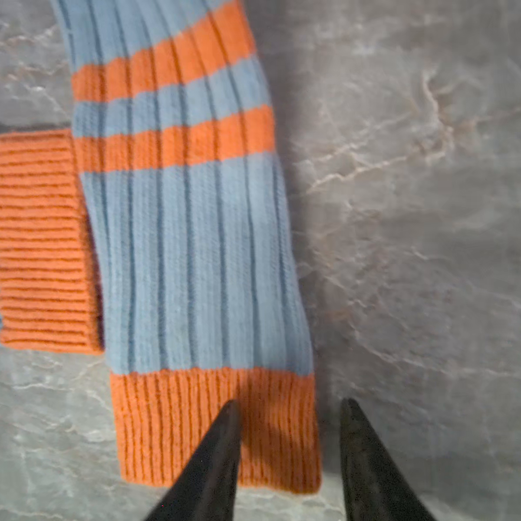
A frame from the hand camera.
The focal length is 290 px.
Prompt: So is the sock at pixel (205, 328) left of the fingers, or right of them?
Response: left

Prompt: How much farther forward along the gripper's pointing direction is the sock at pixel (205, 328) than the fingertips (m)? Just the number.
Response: 0.009

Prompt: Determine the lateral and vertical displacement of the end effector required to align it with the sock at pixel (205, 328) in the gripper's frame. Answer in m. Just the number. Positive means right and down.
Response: -0.026, -0.028

